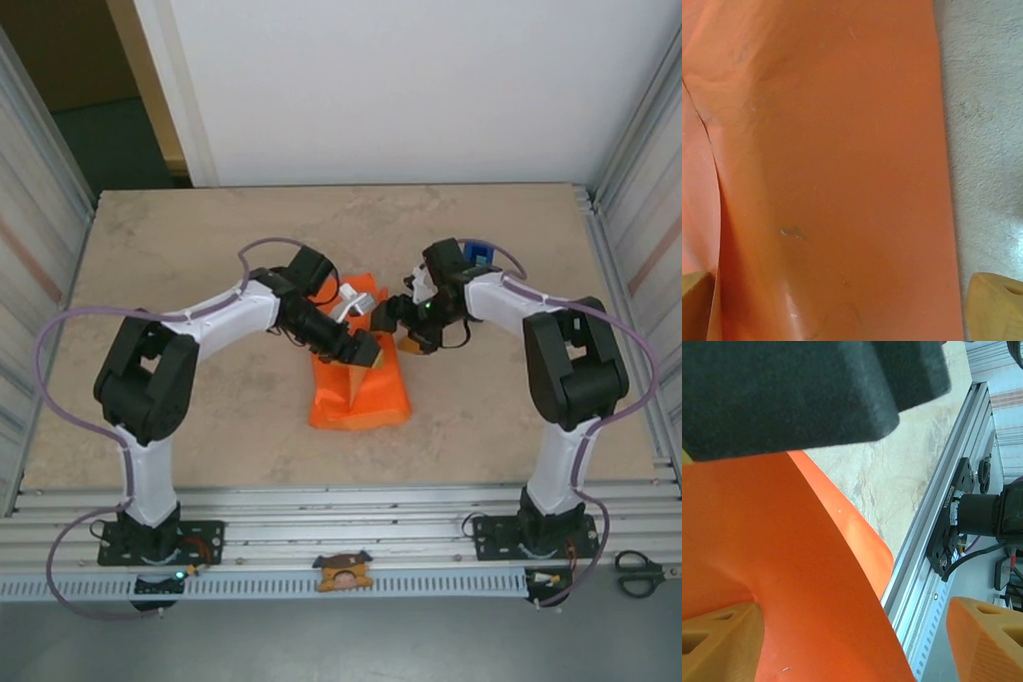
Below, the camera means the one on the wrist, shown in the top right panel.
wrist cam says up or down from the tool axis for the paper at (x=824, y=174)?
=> up
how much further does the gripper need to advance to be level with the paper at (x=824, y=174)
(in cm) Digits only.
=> 0.9
